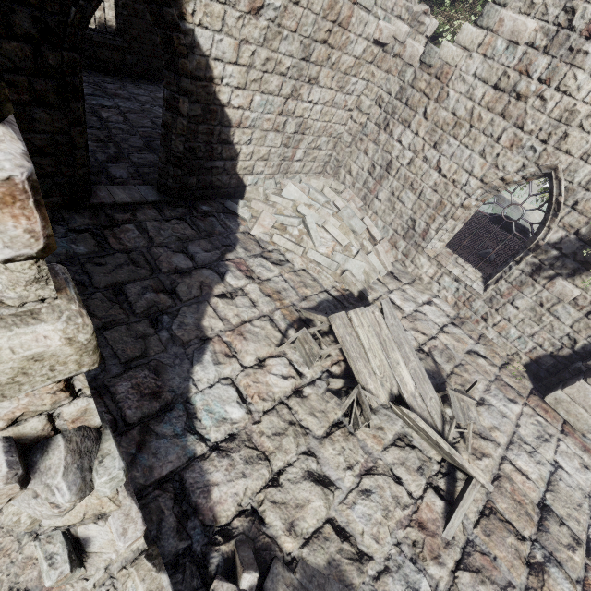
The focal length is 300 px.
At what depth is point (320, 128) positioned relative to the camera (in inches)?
353

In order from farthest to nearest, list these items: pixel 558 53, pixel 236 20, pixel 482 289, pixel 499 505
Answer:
pixel 482 289
pixel 558 53
pixel 236 20
pixel 499 505

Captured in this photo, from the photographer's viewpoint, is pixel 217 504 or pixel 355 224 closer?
pixel 217 504

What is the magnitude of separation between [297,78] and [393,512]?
30.1 ft

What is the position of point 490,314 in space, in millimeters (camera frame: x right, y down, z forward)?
(5515, 535, 8344)

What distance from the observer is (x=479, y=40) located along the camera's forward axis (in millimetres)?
6910

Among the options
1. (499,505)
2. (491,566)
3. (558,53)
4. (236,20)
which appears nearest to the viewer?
(491,566)

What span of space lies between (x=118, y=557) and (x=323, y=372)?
386 cm

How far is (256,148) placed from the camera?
26.5ft

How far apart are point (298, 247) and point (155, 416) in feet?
16.6

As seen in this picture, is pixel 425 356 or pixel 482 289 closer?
pixel 425 356

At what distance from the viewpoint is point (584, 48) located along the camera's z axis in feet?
19.0

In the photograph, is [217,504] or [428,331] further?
[428,331]

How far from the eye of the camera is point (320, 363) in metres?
5.79

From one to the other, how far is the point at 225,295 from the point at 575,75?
8392 mm

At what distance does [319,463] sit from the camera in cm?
455

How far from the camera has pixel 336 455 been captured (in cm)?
473

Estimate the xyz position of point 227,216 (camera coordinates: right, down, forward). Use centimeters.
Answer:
(-186, -216, 808)

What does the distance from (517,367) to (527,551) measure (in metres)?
4.54

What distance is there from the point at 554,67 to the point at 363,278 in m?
5.91

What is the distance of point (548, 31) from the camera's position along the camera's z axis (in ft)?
20.0

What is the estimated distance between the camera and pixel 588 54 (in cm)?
577

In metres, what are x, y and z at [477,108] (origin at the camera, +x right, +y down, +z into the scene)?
(4.49, -4.60, 7.27)
